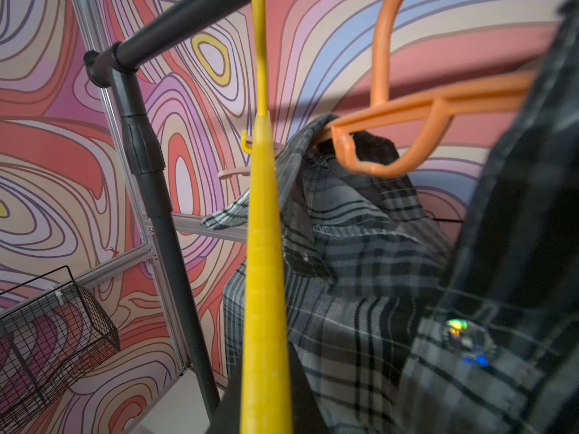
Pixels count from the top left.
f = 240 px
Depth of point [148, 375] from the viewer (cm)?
Maybe 66.8 cm.
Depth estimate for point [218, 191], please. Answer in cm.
Depth: 51.5 cm.
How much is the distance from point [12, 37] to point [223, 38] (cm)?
My estimate is 38.1 cm.
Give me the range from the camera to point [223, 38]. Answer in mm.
Point [223, 38] sits about 404 mm away.
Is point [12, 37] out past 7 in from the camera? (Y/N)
Y
